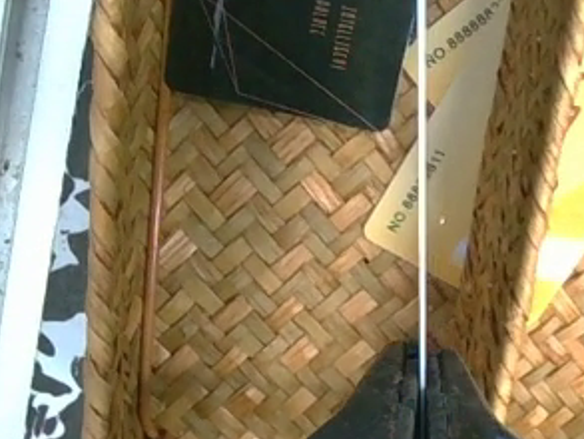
Looking at this photo, what's the depth of the point at [290, 158] (centimeters)? -> 21.8cm
How far from the cream card seen at [453, 110] is the point at [290, 158] (centimeters)? -> 4.2cm
What depth does the camera see the cream card seen at [453, 110] at (centimeters)? -> 21.0cm
Range to the point at [34, 272] (centimeters)? -> 23.9cm
